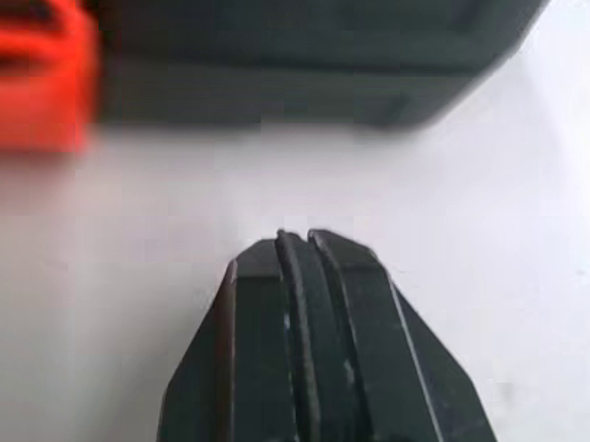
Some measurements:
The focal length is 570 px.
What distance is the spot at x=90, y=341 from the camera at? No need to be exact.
10 cm.

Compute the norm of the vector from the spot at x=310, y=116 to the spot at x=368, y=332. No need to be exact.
8 cm.

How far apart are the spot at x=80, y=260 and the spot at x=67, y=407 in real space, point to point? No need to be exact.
3 cm.

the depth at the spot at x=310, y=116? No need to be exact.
13 cm.

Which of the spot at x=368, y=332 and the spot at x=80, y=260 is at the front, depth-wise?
The spot at x=368, y=332.

